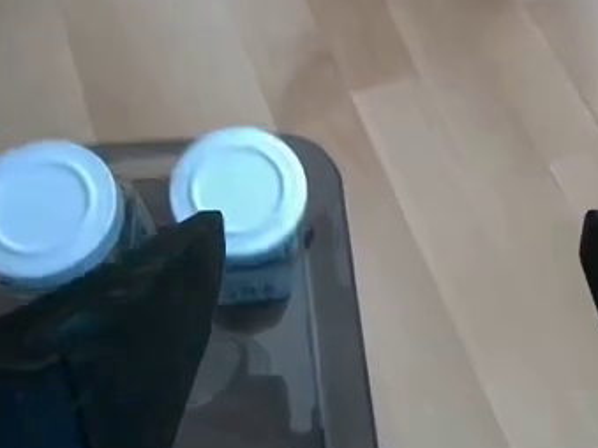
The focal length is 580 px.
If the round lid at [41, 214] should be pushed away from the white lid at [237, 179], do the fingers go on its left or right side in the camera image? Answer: Right.
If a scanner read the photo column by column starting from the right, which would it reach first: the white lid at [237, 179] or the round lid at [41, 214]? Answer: The white lid.
